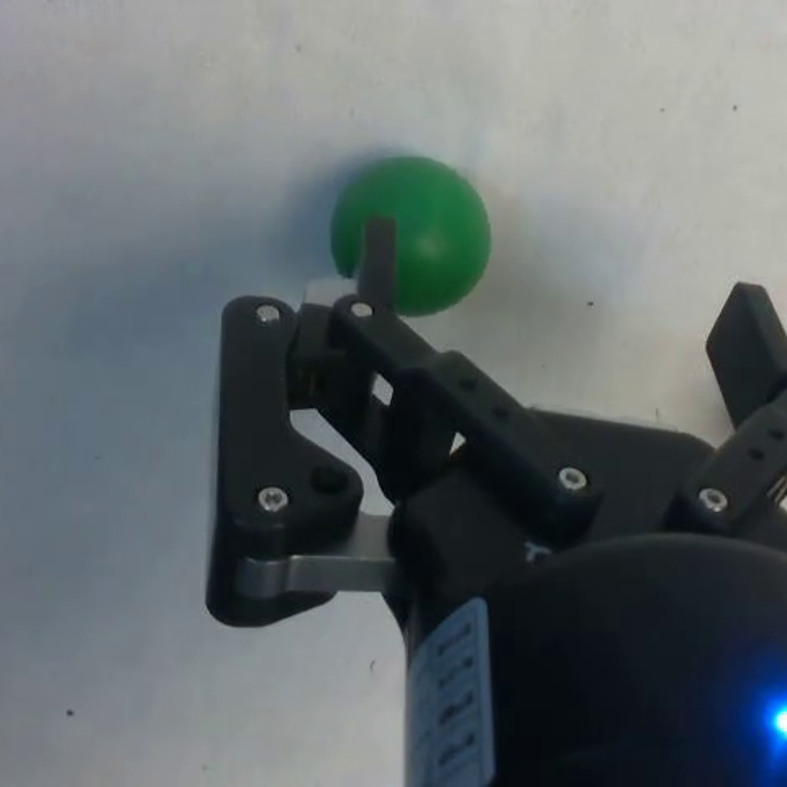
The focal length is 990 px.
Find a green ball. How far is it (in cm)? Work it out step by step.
Position in the image: (438, 212)
Opposite edges: (345, 189), (481, 275)
Span in pixels = sqrt((481 - 345)^2 + (275 - 189)^2) = 161 px
Physical span ≈ 4.4 cm
Depth = focal length * physical span / span in pixels = 990 * 4.4 / 161 = 27.1 cm
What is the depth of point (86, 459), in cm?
35.6
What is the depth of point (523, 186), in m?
0.300
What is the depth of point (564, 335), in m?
0.333
